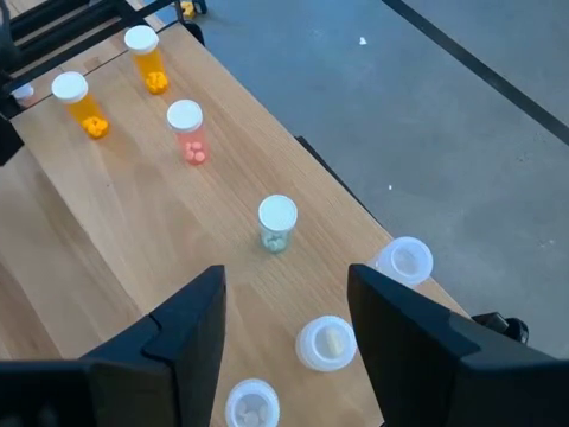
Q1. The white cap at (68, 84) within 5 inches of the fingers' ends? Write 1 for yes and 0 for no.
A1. 0

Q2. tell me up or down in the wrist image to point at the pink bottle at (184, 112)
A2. Up

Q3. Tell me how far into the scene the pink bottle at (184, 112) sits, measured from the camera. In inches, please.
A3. 11.4 inches

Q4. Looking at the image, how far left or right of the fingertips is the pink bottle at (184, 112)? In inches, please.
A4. Left by 2.6 inches

